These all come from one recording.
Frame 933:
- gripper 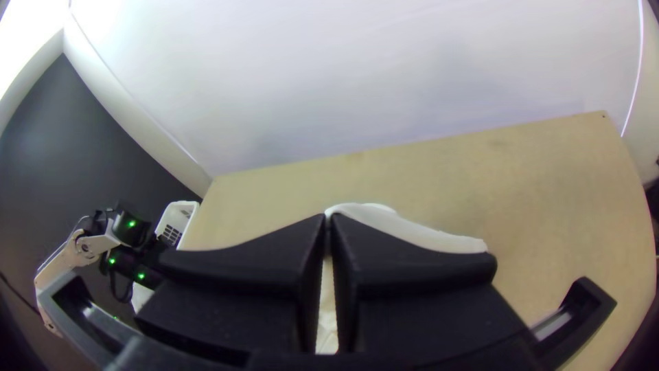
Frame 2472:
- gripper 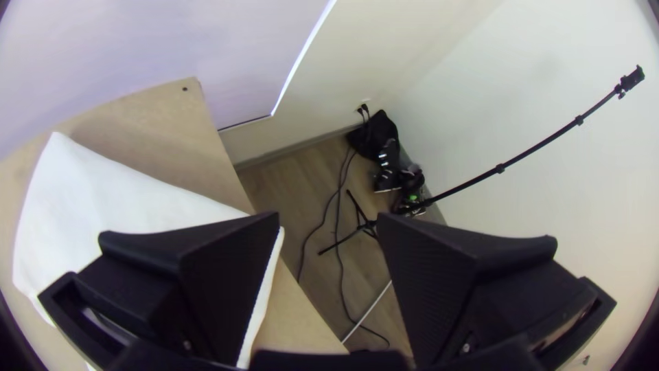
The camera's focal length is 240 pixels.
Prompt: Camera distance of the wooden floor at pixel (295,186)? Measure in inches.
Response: Approximately 48.3 inches

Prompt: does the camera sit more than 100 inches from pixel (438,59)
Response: No

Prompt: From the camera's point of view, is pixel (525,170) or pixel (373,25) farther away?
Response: Pixel (525,170)

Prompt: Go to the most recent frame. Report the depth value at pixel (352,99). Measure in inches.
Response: Approximately 41.0 inches

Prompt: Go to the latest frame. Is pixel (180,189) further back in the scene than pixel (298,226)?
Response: No

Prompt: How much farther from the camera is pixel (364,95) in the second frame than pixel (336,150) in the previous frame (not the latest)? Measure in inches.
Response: 12.9 inches

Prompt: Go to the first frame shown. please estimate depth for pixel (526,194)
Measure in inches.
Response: Approximately 10.7 inches

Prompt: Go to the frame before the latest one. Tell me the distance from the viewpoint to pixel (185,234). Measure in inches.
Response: Approximately 26.8 inches

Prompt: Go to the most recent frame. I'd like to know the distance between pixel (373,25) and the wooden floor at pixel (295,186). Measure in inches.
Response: Approximately 34.8 inches

